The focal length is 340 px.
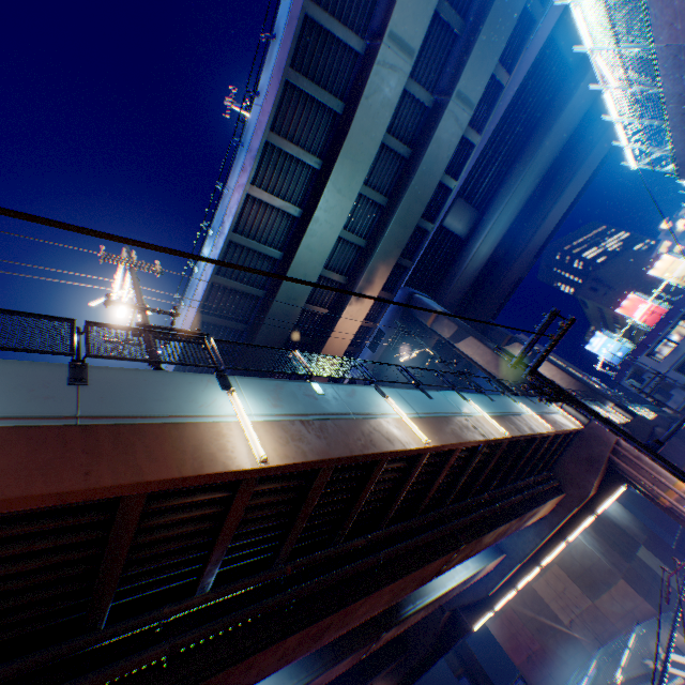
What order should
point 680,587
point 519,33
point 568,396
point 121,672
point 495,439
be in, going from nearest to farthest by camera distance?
point 121,672 → point 568,396 → point 495,439 → point 519,33 → point 680,587

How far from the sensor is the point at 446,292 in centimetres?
3134

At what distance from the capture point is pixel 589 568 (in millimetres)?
25922

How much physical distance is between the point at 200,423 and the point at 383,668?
26.9 metres

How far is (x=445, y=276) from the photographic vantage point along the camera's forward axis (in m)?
31.7

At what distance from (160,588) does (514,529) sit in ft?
54.3

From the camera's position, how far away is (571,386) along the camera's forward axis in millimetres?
32000

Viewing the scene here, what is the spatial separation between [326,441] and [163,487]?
327 centimetres

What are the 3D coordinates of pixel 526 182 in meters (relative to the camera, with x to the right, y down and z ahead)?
(15.12, -13.18, 28.20)

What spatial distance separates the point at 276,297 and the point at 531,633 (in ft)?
111

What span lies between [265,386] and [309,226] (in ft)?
44.0

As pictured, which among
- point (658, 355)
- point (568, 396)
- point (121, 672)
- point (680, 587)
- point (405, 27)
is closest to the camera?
point (121, 672)

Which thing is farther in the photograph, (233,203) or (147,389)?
(233,203)

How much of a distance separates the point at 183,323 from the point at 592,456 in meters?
24.6

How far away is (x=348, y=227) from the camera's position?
2214 cm

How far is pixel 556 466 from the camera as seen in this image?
1961 centimetres

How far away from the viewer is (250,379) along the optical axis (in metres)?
7.90

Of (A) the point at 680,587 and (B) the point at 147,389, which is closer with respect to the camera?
(B) the point at 147,389

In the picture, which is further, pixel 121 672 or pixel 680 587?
pixel 680 587

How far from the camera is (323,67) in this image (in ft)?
54.7

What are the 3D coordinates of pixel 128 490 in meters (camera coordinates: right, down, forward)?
(-2.88, 2.00, 4.61)

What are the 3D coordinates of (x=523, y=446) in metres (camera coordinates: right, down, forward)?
(8.24, 4.74, 15.55)

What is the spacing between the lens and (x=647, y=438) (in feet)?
90.5
